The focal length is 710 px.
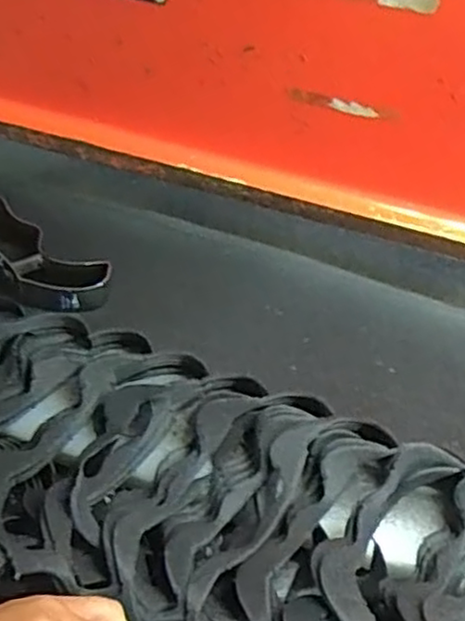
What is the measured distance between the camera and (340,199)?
2.196ft

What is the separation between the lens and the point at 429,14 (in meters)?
0.555

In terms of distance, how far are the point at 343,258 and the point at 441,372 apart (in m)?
0.182

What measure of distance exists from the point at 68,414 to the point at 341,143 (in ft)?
1.108

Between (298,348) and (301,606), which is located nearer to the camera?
(301,606)

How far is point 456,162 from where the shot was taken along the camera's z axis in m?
0.634

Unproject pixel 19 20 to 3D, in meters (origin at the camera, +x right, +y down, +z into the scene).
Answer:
(-0.184, -0.250, 0.619)

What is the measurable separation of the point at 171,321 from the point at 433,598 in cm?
31.1

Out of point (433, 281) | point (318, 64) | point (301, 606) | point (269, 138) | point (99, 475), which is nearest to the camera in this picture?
point (301, 606)

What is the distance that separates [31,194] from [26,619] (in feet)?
1.504

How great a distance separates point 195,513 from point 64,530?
0.372ft

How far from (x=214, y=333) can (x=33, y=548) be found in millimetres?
250

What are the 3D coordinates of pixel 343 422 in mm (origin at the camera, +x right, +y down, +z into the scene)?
(91, 92, 583)

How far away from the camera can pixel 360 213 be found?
670 mm

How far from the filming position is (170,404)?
58.4 centimetres

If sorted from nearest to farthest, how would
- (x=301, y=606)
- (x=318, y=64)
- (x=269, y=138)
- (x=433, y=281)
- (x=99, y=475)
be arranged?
(x=301, y=606), (x=99, y=475), (x=318, y=64), (x=269, y=138), (x=433, y=281)

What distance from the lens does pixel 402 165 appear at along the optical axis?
0.647m

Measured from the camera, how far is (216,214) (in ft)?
2.368

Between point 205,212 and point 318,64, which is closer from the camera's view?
point 318,64

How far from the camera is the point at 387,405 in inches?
23.89

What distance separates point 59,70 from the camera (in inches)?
25.76

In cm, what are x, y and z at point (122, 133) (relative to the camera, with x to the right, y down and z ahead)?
(-10.6, -17.0, 68.7)

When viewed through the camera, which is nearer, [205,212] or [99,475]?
[99,475]
